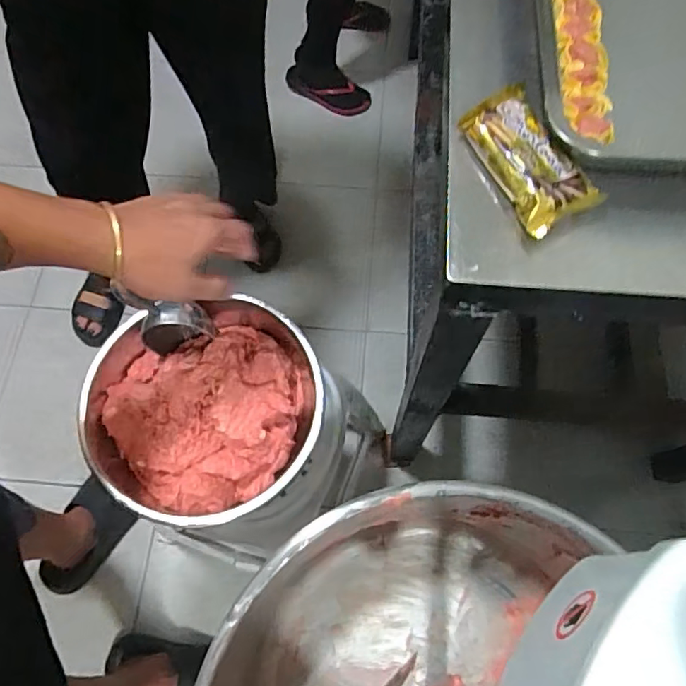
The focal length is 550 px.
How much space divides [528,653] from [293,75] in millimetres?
1549

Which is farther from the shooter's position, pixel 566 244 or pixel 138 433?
pixel 138 433

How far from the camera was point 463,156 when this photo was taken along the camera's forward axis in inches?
18.39

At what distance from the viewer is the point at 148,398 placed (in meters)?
0.651

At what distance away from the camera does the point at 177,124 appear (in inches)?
41.12

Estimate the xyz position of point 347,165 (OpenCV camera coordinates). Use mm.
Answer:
(14, -482, 1508)

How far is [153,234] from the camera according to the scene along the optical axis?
1.477ft

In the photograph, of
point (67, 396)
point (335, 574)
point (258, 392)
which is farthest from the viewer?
point (67, 396)

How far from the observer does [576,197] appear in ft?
1.414

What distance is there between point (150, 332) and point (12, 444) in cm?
80.3

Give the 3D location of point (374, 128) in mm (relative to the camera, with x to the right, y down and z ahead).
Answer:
(87, -596, 1542)

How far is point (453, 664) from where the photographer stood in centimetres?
74.7

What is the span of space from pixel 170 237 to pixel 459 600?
0.628 m

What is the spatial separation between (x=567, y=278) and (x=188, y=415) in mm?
423

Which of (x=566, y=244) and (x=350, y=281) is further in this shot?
(x=350, y=281)

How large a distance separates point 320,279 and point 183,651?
841 millimetres

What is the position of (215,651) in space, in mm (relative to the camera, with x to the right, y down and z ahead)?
(-115, 278, 500)

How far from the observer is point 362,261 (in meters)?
1.393

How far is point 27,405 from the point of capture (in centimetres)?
124.3

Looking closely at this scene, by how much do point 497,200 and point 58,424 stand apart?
3.696 feet

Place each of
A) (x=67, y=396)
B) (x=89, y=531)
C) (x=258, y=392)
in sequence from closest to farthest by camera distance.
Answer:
1. (x=258, y=392)
2. (x=89, y=531)
3. (x=67, y=396)

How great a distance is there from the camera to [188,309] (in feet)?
2.075

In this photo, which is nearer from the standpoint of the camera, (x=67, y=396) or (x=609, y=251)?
(x=609, y=251)
